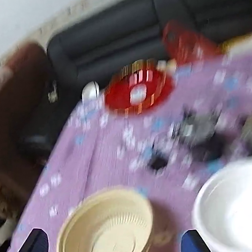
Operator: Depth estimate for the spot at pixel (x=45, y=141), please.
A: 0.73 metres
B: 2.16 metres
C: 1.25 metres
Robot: C: 1.25 metres
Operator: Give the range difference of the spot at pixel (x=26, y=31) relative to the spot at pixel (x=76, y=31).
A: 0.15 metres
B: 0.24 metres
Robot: B: 0.24 metres
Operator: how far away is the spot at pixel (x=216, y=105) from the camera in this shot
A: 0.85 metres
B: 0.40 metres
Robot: B: 0.40 metres
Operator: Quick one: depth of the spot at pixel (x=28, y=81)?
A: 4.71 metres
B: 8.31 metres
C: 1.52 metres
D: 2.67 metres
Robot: C: 1.52 metres
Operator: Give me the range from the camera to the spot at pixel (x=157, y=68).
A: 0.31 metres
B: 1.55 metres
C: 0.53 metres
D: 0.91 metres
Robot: C: 0.53 metres
